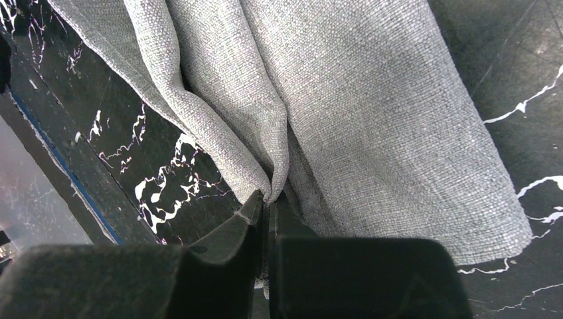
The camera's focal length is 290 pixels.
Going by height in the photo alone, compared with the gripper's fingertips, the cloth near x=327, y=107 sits higher.
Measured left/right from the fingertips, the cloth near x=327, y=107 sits 2.7 cm to the right.
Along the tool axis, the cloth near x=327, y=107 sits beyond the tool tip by 1.1 cm.
